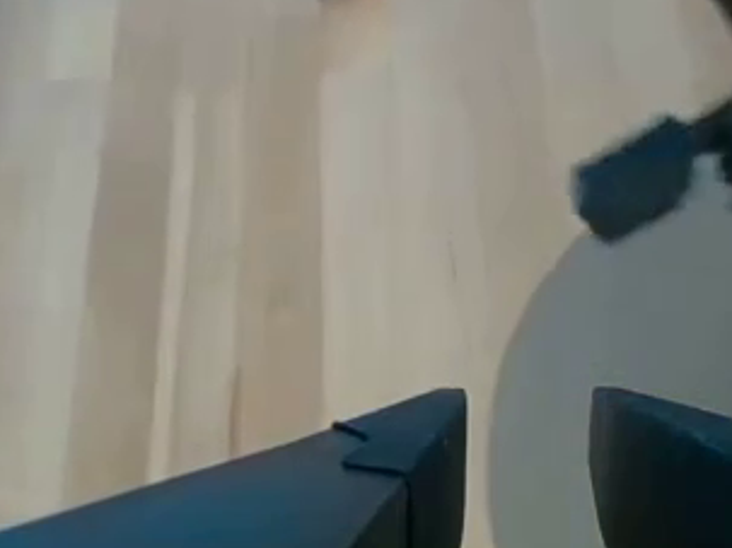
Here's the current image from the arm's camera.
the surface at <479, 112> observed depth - 0.489 meters
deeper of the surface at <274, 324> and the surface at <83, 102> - the surface at <83, 102>
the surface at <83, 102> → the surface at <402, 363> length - 0.288 meters
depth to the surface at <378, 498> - 0.060 meters
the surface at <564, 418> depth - 0.393 meters
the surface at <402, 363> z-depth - 0.424 meters
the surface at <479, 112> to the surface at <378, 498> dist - 0.451 meters
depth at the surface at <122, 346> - 0.459 meters
